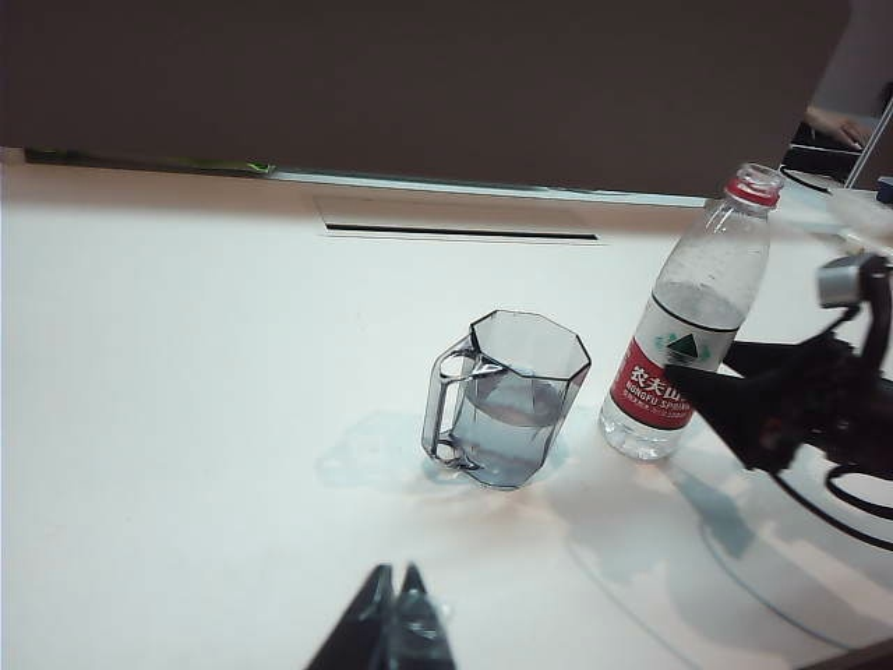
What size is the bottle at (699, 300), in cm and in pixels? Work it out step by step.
Real size ≈ 22.9 cm
Endpoints: (623, 453), (766, 168)
Size in pixels = √((766 − 623)² + (453 − 168)²) = 319 px
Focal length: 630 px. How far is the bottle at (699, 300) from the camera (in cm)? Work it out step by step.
Depth = focal length × real size ÷ size in pixels = 630 × 22.9 ÷ 319 = 45.2 cm
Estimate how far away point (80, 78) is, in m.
0.685
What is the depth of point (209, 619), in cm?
32.4
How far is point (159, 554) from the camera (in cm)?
34.8
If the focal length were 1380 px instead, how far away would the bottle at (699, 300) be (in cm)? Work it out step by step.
Depth = focal length × real size ÷ size in pixels = 1380 × 22.9 ÷ 319 = 99.1 cm
